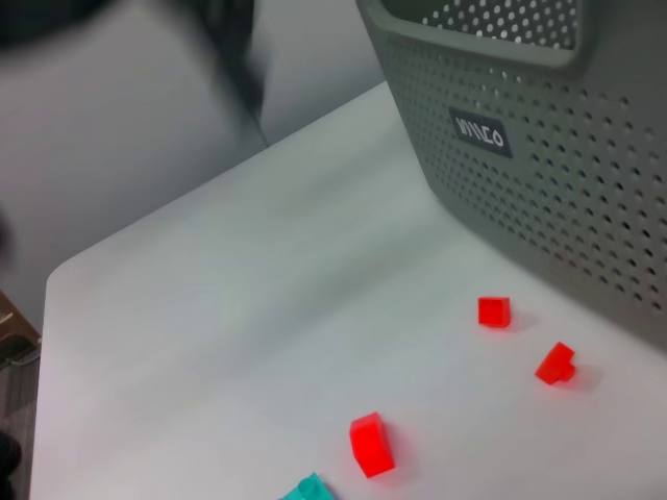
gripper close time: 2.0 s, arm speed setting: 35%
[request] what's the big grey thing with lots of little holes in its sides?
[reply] it's a plastic storage basket.
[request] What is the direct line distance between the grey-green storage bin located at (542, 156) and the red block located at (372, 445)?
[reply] Approximately 163 mm.
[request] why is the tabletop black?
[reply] the tabletop isn't black, it's white.
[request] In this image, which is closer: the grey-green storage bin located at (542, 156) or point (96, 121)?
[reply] The grey-green storage bin located at (542, 156).
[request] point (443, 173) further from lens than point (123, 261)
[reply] No.
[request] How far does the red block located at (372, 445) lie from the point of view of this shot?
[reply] Approximately 318 mm.
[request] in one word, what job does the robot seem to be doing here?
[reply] tidying
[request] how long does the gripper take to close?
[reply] the gripper takes 2.0 s to close.
